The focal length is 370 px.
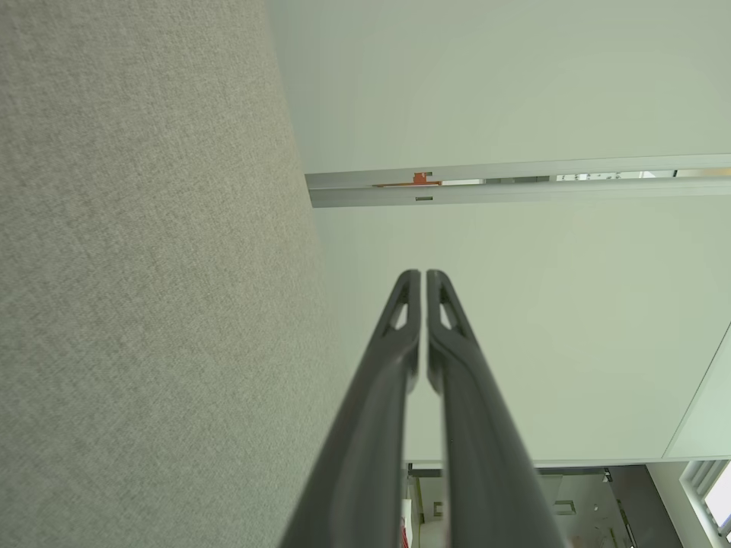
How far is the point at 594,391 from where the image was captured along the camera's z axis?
95.6 centimetres

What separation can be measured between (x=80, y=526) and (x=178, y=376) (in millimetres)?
75

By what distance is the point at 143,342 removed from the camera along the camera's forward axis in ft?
0.645

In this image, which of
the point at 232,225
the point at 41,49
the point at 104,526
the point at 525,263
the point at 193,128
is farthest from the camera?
the point at 525,263

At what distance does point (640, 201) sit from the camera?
2.204 ft

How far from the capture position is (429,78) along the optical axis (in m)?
0.622

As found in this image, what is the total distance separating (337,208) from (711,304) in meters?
0.891

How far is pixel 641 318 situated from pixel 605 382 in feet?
0.732

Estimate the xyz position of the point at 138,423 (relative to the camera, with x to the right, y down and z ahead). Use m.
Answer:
(-0.110, 0.073, 0.194)

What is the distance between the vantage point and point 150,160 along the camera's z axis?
20.1cm

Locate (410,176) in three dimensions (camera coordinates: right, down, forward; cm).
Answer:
(9.1, -19.4, 72.2)

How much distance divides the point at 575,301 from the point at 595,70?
48.9 cm

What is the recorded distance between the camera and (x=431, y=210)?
2.473 ft

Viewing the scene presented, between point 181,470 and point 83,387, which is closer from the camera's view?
point 83,387

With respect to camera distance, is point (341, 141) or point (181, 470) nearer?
point (181, 470)

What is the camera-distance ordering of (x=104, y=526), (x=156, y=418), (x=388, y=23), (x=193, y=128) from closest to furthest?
(x=104, y=526)
(x=156, y=418)
(x=193, y=128)
(x=388, y=23)

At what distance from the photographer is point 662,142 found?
606 millimetres

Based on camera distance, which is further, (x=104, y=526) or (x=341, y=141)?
(x=341, y=141)

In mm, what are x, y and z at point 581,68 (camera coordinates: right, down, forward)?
(363, -349, 569)

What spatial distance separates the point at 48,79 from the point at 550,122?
2.254 feet

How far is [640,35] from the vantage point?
1.732 ft

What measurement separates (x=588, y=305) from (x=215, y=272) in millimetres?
842

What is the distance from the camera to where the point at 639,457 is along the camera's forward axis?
107.0 centimetres
